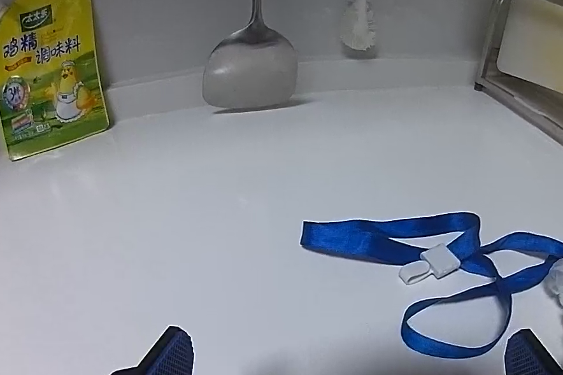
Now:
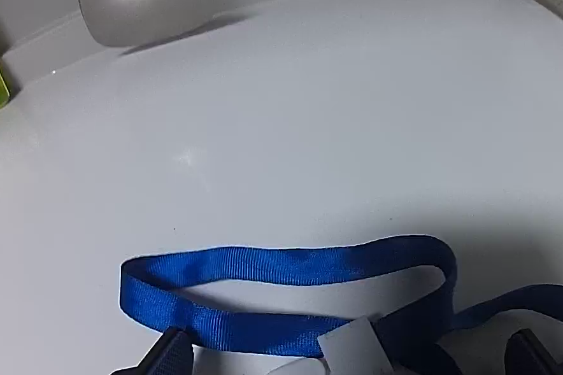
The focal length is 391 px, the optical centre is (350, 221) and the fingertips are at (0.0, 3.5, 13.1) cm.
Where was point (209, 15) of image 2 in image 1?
[289, 96]
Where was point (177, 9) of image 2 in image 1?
[274, 87]
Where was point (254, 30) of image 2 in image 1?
[320, 111]
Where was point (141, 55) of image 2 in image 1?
[231, 116]
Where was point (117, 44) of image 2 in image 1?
[216, 104]
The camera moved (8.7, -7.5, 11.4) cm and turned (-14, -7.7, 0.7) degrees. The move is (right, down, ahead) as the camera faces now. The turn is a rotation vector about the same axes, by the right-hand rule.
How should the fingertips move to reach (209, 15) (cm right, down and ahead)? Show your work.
Match in image 1: (289, 96)
Lens distortion: too large to triangulate
Depth by eye ≈ 24.7 cm
Right of the camera ≈ -10.4 cm
Down from the camera ≈ -15.3 cm
From the fingertips = (right, down, depth) - fingertips = (-10.4, -15.3, 24.7) - (0.0, 3.5, 13.1) = (-10.4, -18.8, 11.6) cm
Is that point where the fingertips would close? no
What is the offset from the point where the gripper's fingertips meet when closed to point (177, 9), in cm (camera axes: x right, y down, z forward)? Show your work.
Match in image 1: (274, 87)
Lens distortion: too large to triangulate
Depth by eye ≈ 22.1 cm
Right of the camera ≈ -11.9 cm
Down from the camera ≈ -14.6 cm
From the fingertips = (right, down, depth) - fingertips = (-11.9, -14.6, 22.1) - (0.0, 3.5, 13.1) = (-11.9, -18.1, 9.0) cm
Is that point where the fingertips would close? no
